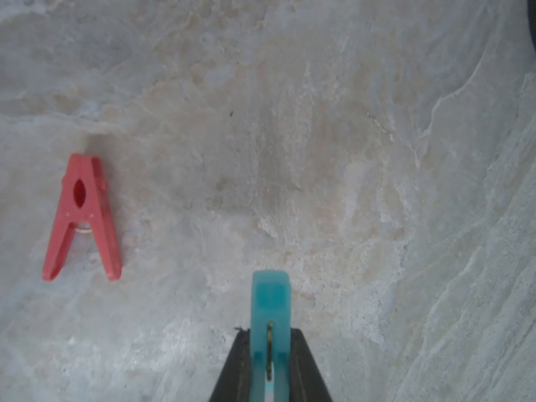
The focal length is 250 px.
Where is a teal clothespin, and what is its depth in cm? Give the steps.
Location: (270, 333)
Edge pixels: (250, 338), (290, 338)
Span in the image = 290 − 250 = 40 px
Real span ≈ 1.3 cm
Distance from the camera = focal length × real span ÷ span in the image = 250 × 1.3 ÷ 40 = 8.1 cm
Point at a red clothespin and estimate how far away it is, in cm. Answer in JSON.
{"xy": [84, 207], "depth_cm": 11.1}
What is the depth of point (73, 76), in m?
0.113
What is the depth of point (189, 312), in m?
0.144
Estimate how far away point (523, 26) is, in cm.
17.6
